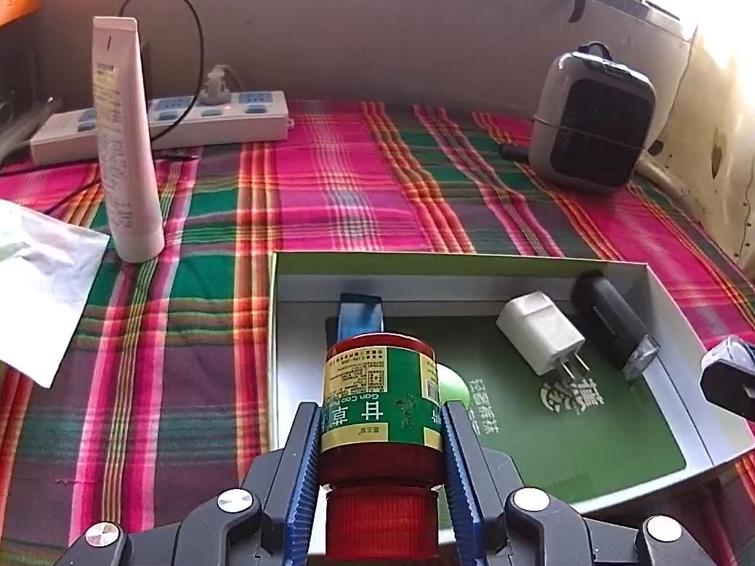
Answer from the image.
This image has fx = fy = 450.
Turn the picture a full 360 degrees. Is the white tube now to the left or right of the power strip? Left.
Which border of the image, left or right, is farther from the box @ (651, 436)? Left.
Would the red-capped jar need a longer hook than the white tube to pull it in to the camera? No.
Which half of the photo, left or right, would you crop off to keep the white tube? Right.
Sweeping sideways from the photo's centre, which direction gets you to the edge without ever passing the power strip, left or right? Right.
